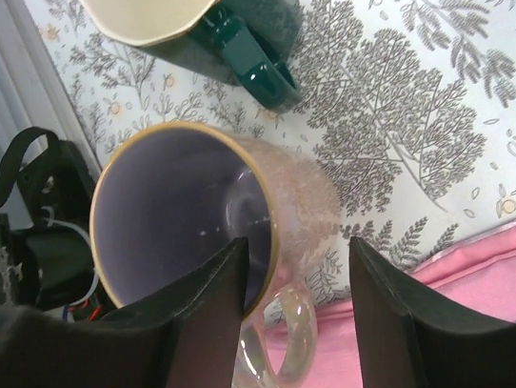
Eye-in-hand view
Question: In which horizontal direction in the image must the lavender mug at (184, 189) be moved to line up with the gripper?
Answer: Right.

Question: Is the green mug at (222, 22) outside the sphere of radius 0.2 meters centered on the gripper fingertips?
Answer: No.

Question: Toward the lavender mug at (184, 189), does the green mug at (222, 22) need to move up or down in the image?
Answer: Down.

